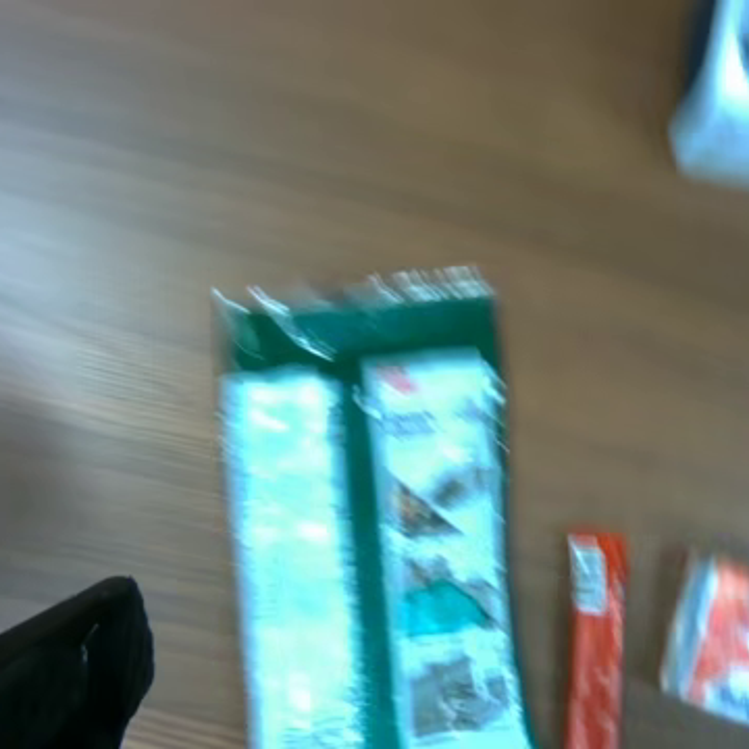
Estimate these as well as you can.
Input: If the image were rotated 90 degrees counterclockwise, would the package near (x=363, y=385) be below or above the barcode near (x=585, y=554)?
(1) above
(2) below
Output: (2)
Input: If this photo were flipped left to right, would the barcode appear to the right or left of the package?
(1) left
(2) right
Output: (1)
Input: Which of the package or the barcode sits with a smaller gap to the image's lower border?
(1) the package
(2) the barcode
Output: (2)
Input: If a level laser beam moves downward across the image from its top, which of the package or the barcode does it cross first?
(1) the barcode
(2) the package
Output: (2)
